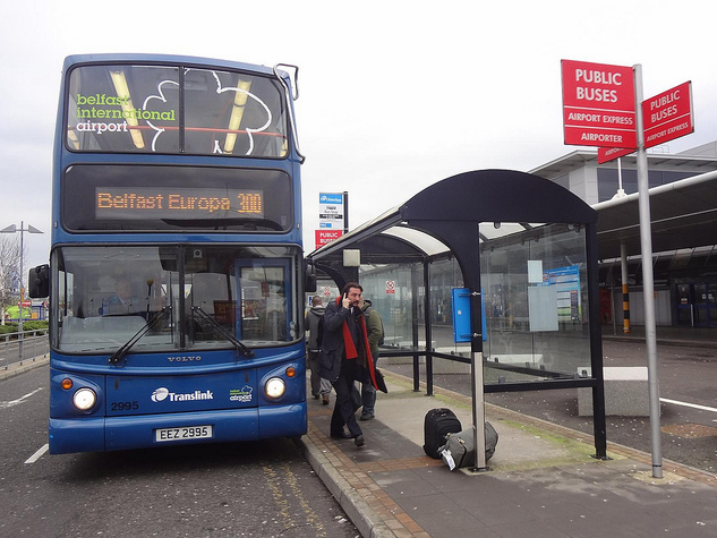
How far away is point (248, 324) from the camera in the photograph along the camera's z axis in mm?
6580

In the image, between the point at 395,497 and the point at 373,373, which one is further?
the point at 373,373

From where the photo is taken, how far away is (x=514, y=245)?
740 cm

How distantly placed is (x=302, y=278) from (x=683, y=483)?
162 inches

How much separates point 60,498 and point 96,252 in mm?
2359

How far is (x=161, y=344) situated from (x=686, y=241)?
91.0 feet

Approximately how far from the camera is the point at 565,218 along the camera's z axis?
6284 millimetres

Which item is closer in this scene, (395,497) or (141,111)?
(395,497)

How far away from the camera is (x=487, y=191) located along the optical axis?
6131 millimetres

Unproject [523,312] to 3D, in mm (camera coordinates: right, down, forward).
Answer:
(1949, 508, 7310)

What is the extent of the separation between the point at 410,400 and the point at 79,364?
18.5 ft

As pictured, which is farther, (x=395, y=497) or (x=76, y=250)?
(x=76, y=250)

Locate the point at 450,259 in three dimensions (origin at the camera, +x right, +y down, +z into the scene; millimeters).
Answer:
(1484, -146, 10033)

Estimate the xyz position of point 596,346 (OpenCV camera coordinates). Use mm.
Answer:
(2408, 780, 6279)

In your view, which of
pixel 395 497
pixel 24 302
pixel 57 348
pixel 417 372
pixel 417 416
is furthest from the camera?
pixel 24 302

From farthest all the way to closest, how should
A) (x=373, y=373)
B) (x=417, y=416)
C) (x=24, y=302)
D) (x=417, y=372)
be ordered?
1. (x=24, y=302)
2. (x=417, y=372)
3. (x=417, y=416)
4. (x=373, y=373)

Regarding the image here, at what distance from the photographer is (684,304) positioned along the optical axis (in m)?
33.2

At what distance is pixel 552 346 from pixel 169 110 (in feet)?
16.0

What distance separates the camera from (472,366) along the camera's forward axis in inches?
233

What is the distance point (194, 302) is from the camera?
6436mm

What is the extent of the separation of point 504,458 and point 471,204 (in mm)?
2569

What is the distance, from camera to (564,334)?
6.65 m

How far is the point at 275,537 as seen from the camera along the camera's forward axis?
4.63 metres
